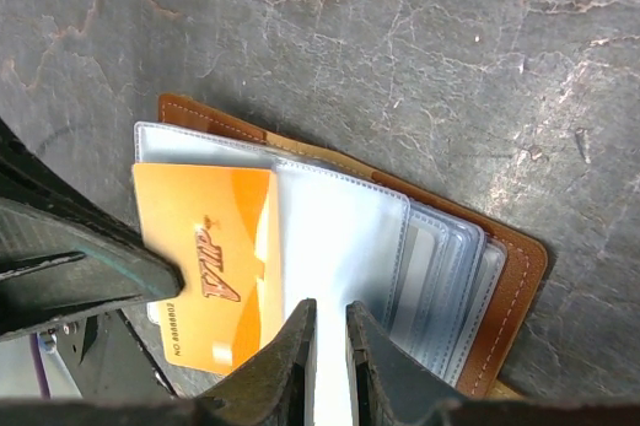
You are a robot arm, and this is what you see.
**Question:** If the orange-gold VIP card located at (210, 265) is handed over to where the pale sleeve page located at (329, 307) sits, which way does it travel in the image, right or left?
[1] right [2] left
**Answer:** 1

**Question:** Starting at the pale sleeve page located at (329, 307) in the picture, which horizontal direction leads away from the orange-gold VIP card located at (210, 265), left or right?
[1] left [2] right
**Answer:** 2

